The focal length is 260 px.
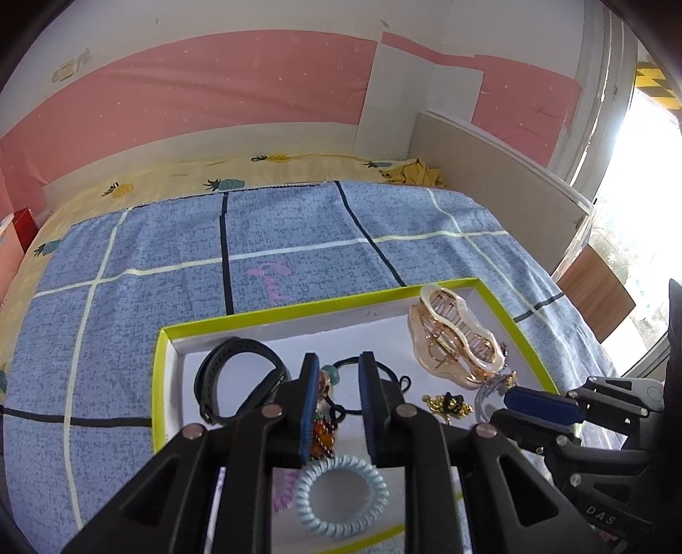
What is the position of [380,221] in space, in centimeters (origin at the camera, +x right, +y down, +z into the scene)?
(5.7, -9.5, 33.5)

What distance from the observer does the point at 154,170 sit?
890 mm

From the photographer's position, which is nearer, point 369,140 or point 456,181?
point 456,181

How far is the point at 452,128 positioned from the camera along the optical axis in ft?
2.97

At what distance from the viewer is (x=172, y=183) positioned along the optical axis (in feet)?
2.90

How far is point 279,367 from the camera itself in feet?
0.52

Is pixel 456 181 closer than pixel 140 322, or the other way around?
pixel 140 322

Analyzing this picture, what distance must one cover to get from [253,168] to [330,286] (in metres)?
1.00

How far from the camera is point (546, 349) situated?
0.22 metres

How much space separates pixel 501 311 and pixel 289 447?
221 millimetres

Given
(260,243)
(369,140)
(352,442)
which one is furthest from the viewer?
(369,140)

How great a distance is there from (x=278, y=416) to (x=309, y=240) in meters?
0.23

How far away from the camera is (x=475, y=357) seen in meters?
0.16

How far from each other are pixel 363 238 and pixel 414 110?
1.22m

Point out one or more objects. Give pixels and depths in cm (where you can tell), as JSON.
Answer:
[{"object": "black band", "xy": [238, 379]}, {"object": "light blue spiral tie", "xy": [341, 494]}, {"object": "beige board", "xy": [503, 200], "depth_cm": 77.0}]

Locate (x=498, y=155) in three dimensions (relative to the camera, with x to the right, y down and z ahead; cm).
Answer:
(59.4, -50.7, 73.1)

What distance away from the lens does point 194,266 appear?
0.763 ft

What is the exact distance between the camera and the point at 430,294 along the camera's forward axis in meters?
0.20
